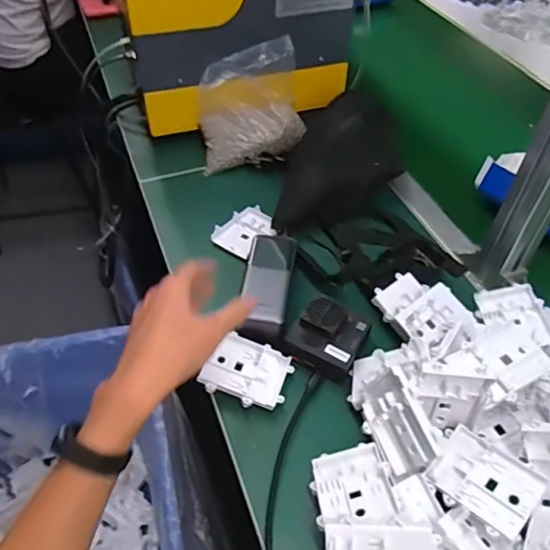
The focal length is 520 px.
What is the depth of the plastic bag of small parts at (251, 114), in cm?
77.6
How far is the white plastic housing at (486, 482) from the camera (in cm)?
45.2
